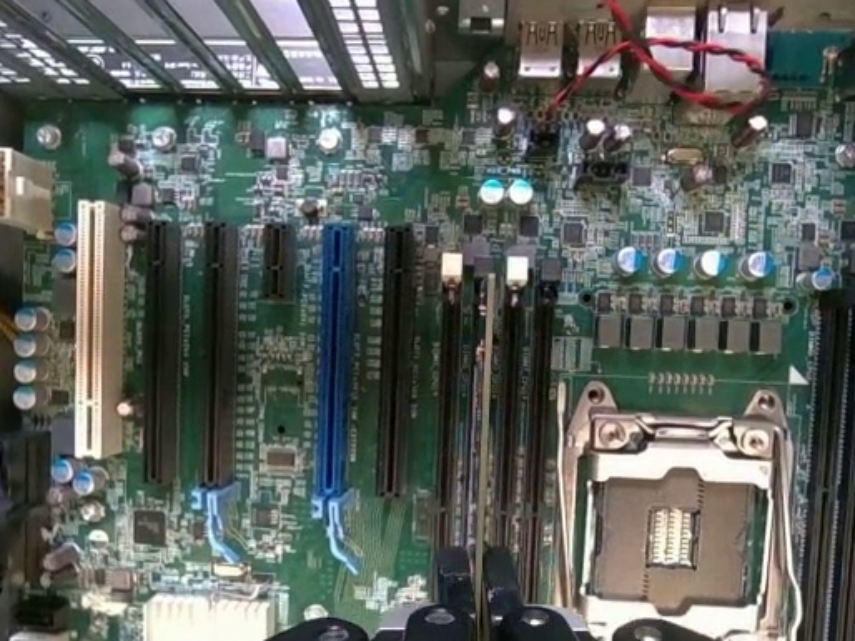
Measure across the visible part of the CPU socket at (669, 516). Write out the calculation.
Actual span ≈ 7.5 cm
Edges: (564, 511), (788, 522)
Apparent span = sqrt((788 - 564)^2 + (522 - 511)^2) = 224 px
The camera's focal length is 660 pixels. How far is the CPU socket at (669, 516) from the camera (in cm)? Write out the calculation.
Distance from the camera = focal length * actual span / apparent span = 660 * 7.5 / 224 = 22.1 cm
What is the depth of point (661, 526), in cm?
22.0
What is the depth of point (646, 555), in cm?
22.1
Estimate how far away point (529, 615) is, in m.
0.116
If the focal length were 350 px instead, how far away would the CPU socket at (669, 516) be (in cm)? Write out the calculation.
Distance from the camera = focal length * actual span / apparent span = 350 * 7.5 / 224 = 11.7 cm
